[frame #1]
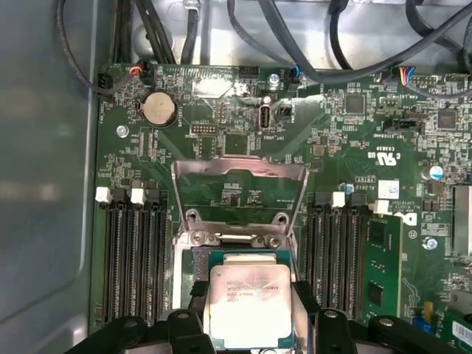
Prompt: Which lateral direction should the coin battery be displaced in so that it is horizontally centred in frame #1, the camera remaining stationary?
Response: right

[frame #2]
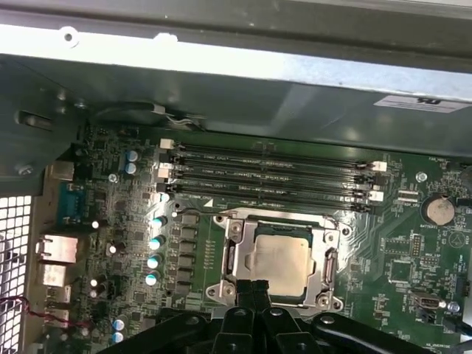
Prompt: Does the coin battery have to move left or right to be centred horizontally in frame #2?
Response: left

